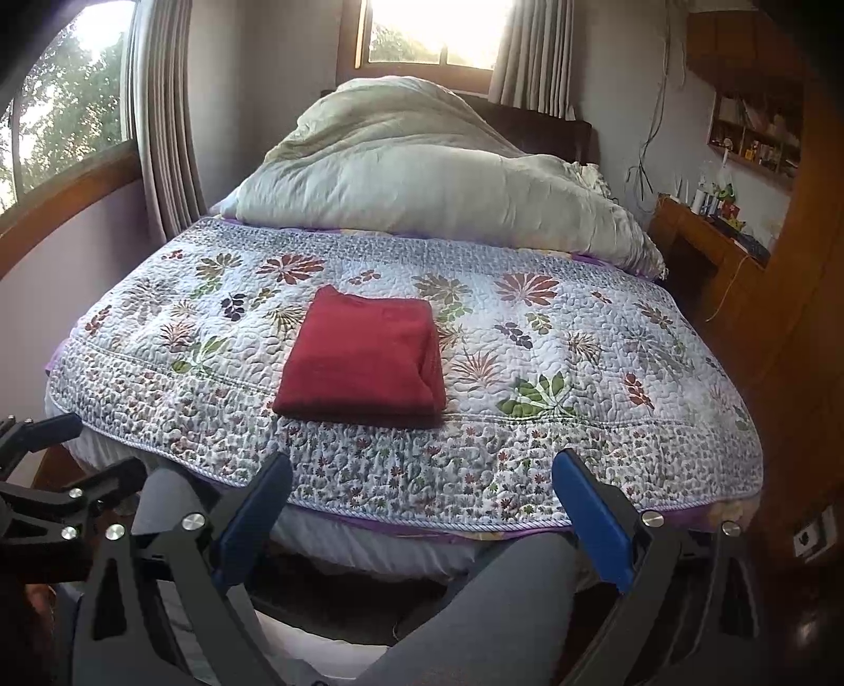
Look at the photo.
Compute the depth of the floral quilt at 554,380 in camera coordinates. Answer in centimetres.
I'd say 51.5 cm.
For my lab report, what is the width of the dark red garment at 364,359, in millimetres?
About 240 mm.
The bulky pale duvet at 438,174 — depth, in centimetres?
Maybe 85.3 cm.
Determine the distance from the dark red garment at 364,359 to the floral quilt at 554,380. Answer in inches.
About 12.3 in.
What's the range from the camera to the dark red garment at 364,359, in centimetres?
The camera is 47.3 cm from the dark red garment at 364,359.
